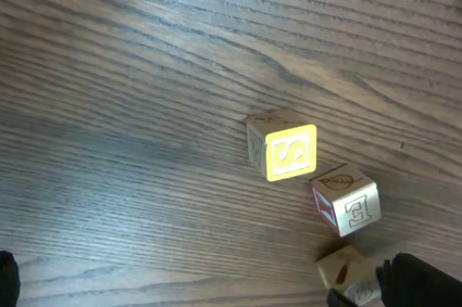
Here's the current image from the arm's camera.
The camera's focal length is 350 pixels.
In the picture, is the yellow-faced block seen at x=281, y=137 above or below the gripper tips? Above.
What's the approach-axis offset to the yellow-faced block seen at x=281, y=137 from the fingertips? 10.1 cm.
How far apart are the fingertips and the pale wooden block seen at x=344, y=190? 15.7 cm.
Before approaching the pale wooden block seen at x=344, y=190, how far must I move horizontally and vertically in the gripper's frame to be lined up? Right: 9.3 cm, down: 4.9 cm.
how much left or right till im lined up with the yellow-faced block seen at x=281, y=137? Right: 4.5 cm.
